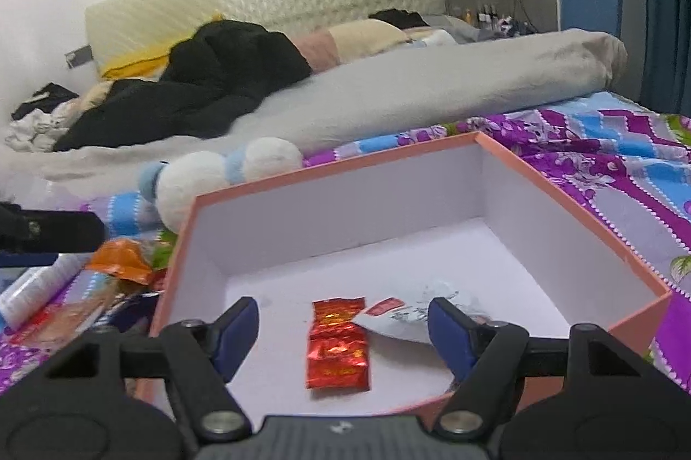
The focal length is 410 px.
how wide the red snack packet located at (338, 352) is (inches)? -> 2.2 in
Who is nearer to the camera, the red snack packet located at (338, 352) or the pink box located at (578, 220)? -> the pink box
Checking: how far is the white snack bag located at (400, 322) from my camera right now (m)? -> 0.318 m
